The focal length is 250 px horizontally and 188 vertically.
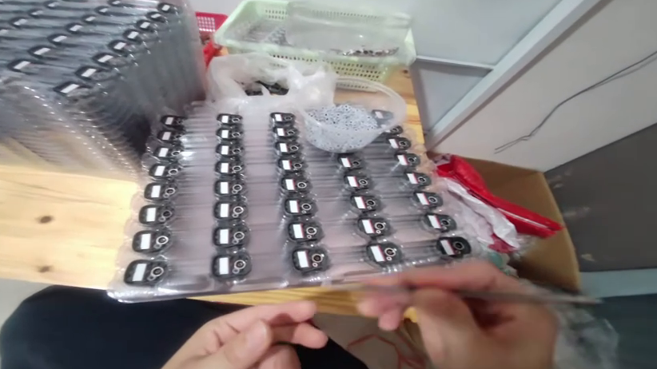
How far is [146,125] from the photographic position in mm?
286

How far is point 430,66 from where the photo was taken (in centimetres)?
75.9

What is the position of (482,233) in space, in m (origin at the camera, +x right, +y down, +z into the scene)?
(0.453, 0.199, 0.845)

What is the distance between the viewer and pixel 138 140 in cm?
27.9

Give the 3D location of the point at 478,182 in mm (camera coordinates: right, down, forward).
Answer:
(437, -6, 845)

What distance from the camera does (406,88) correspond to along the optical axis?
63.5 cm

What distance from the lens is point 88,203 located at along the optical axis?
296 mm

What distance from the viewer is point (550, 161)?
984 mm

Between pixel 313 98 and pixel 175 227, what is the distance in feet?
1.058

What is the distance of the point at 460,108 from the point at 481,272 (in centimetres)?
82.4

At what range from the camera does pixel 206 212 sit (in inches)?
9.30

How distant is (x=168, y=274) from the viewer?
19.4 centimetres

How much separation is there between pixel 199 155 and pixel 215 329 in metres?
0.227

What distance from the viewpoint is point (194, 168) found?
264 mm

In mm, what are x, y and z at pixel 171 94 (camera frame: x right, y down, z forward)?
(-232, -179, 344)
